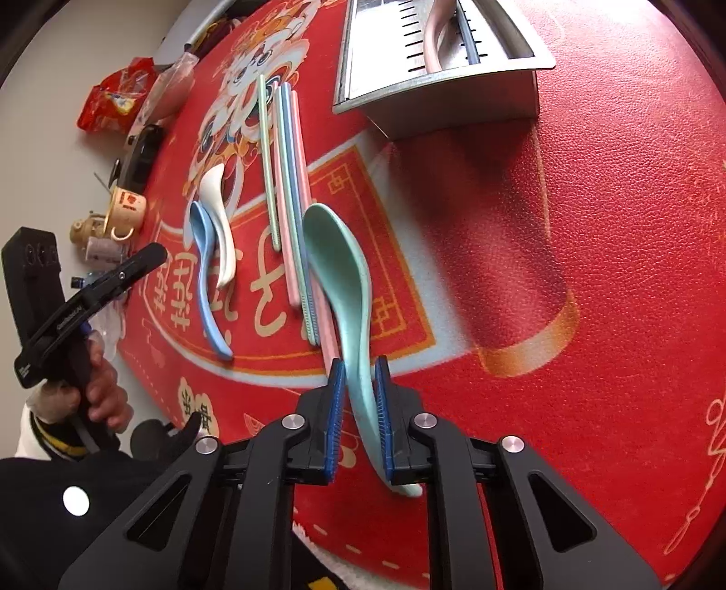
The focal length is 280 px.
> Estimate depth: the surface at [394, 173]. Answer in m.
0.13 m
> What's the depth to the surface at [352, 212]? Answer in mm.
144 mm
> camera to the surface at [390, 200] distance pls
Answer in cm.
13 cm
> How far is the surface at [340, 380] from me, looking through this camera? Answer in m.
0.10 m
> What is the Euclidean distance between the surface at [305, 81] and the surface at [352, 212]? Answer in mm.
149 mm
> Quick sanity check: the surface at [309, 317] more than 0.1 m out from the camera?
yes
